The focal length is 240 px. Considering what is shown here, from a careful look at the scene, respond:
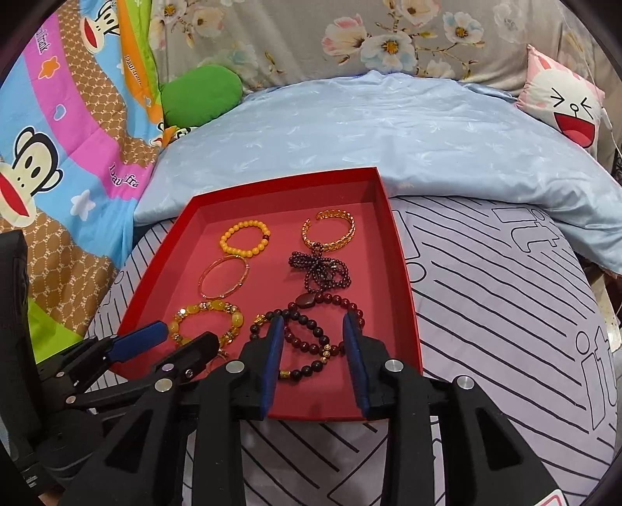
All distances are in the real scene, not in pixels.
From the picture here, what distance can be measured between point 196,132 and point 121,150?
11.11 inches

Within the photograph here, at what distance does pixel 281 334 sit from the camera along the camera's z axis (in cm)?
11.0

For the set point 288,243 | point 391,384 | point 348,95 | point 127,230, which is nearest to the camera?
point 391,384

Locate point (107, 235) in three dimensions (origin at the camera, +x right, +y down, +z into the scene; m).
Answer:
(-0.379, -0.049, 0.324)

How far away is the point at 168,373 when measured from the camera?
0.282 feet

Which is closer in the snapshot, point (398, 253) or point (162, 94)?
point (398, 253)

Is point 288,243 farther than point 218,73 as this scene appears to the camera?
No

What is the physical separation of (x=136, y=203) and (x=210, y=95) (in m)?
0.612

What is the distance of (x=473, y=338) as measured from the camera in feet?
0.492

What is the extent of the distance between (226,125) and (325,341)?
663 mm

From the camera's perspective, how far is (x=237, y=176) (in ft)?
1.072

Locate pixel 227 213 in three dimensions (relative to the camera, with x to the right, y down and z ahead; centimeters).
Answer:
(-11.4, -6.6, 30.5)

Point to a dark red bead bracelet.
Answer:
[307,338]

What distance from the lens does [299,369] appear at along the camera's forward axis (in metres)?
0.167

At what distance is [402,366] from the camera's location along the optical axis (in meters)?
0.075

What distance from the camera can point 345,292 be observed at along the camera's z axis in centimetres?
20.5

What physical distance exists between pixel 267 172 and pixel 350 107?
32.7cm

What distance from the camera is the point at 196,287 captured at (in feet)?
0.800

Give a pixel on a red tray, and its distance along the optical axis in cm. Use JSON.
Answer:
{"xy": [402, 272], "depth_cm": 15.5}
